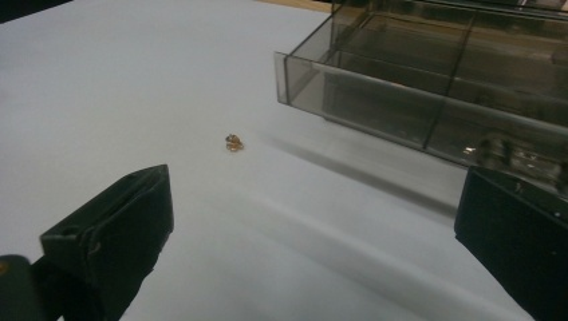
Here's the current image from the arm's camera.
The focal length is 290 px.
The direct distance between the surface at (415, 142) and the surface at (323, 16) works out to 35 centimetres.
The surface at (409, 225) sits 18 centimetres from the camera.
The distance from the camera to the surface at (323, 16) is 42 centimetres.
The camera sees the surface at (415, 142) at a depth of 13 centimetres.
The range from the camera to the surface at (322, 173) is 22 centimetres.
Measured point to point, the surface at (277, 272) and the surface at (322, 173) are 8 centimetres apart.
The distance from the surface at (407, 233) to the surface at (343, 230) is 4 centimetres.
